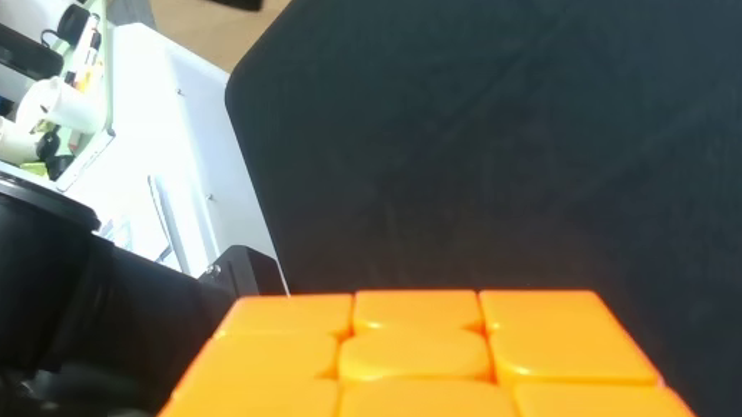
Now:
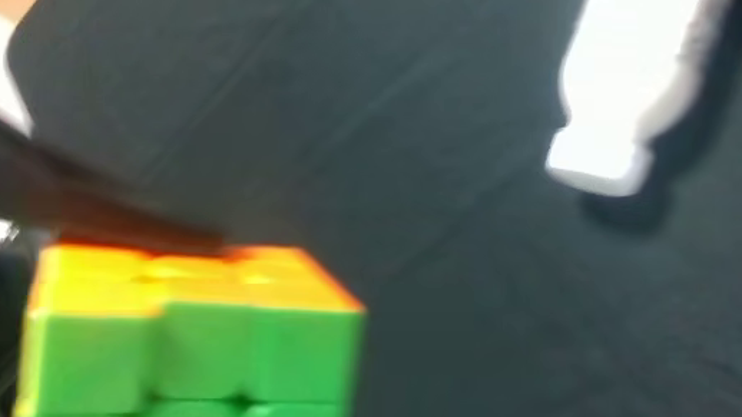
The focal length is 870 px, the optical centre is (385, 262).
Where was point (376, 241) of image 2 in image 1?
[625, 296]
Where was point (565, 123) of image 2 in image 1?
out of view
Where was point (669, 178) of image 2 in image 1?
out of view
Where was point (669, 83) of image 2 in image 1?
out of view
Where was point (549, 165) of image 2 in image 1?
out of view
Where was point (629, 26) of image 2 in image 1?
out of view
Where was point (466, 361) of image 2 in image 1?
out of view
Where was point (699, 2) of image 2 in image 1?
out of view
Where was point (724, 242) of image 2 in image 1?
out of view
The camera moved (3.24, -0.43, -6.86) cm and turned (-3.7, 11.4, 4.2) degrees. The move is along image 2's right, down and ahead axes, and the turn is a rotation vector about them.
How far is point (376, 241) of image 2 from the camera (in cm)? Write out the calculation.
In image 1: (625, 296)
Lens distortion: small
Corrected for the turn = (625, 296) rotated by (3.7, -11.4, -4.2) degrees = (446, 229)
Disparity in x = 446 - 376 = 70 px
Pixels from centre = 446 - 385 = 61 px
Depth = (focal length * move right - pixels from centre * move ahead) / disparity = (870 * 3.24 - 61 * (-6.86)) / 70 = (2818.8 - (-418.46)) / 70 = 3237.26 / 70 = 46.2 cm
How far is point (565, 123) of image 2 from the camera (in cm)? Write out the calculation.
In image 1: out of view, so can't triangulate
Estimated depth ≈ 42.7 cm
